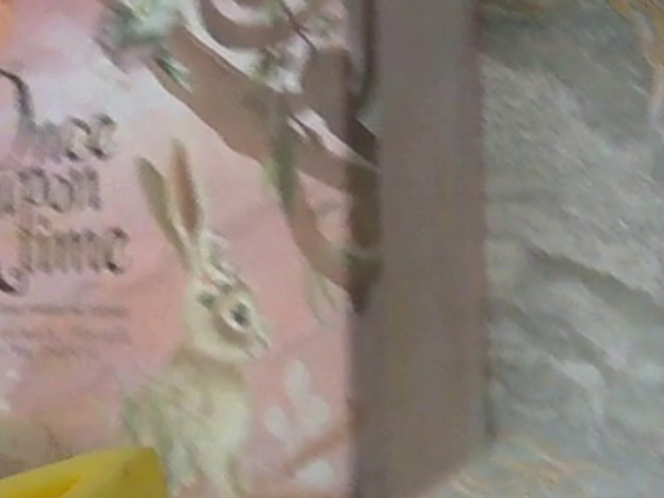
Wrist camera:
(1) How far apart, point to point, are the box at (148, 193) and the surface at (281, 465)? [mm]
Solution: 71
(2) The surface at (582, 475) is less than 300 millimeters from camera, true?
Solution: yes
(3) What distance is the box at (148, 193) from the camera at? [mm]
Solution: 204
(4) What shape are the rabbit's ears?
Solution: Long, narrow and upright
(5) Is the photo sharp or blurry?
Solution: The photo is blurry, with soft edges and little fine detail.
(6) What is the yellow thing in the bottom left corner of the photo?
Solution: It looks like the tip of a yellow gripper finger.
